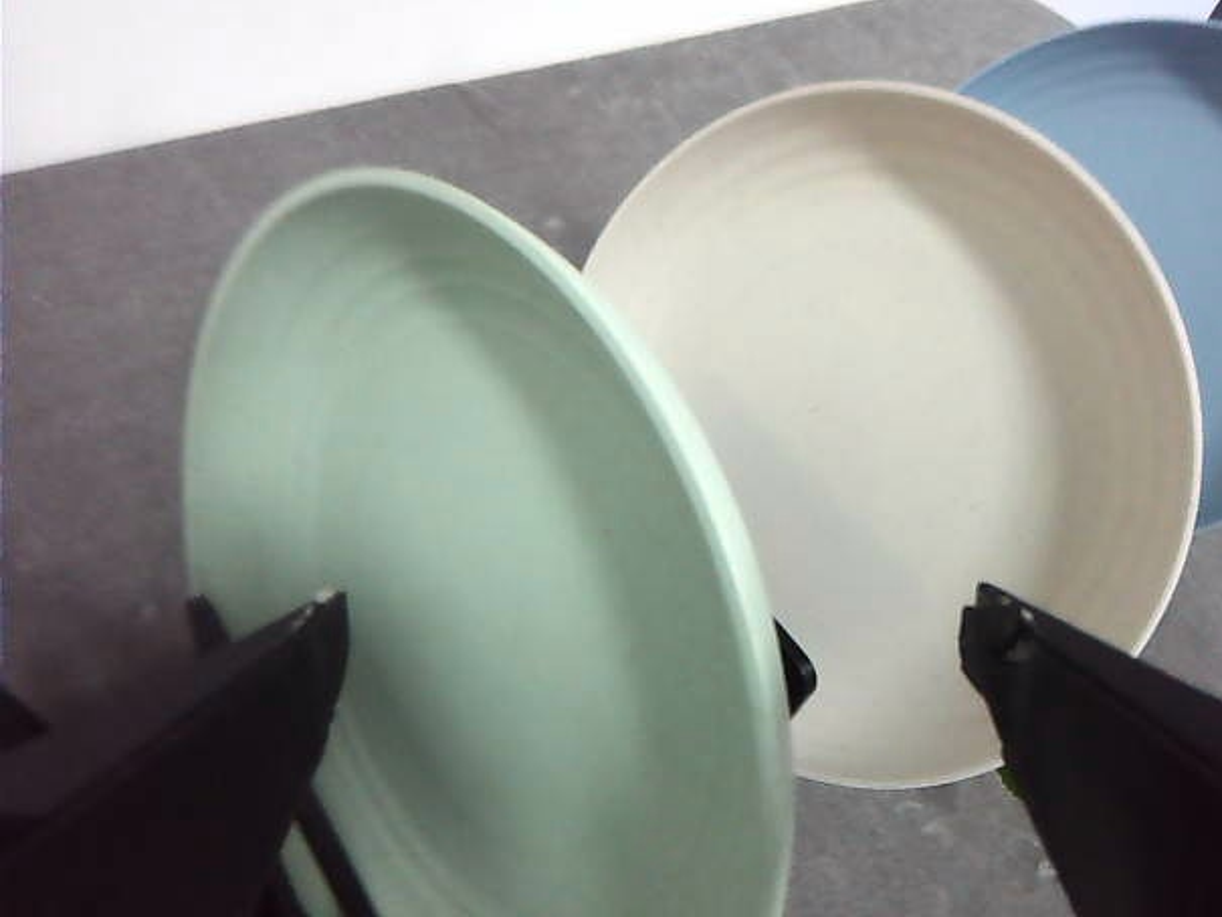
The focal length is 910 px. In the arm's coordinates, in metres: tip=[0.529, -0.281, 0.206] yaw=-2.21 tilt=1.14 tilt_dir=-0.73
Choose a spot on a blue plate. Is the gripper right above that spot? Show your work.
Blue plate: at (1174, 110)
Spot straight below the gripper: (593, 836)
Offset right in the image ≈ 0.200 m
Offset up in the image ≈ 0.255 m
Image right, in the arm's axes = (cos(yaw), sin(yaw)) = (cos(-2.21), sin(-2.21)) = (-0.597, -0.803)
Image up, in the arm's axes = (-sin(yaw), cos(yaw)) = (0.803, -0.597)
Move = offset right × image right + offset up × image up = 0.200 × (-0.597, -0.803) + 0.255 × (0.803, -0.597) = (0.085, -0.313) m
Target = tip + move = (0.529, -0.281) + (0.085, -0.313) = (0.614, -0.594) m
Distance to move = √(0.085² + (-0.313)²) = 0.324 m
Lined up (within 0.02 m)? 0.324 ≥ 0.02, so no
